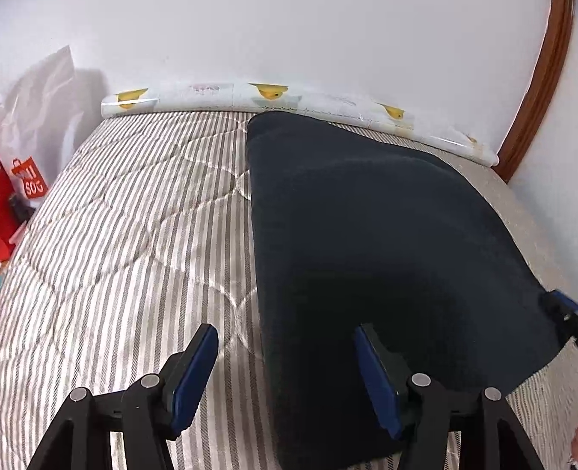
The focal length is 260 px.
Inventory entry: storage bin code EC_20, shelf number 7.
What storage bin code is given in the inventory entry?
The storage bin code is EC_20.
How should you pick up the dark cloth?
Pinch an edge of the fabric gently and lift slowly so it doesn't snag or bunch up.
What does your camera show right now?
A dark piece of fabric lies spread on a striped, quilted surface, with gripper jaws in the foreground, a patterned strip along the back edge and a pale wall behind.
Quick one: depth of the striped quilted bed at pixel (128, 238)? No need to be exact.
202mm
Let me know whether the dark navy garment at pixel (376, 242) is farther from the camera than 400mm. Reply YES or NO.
NO
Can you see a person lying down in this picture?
No, there is no person in view.
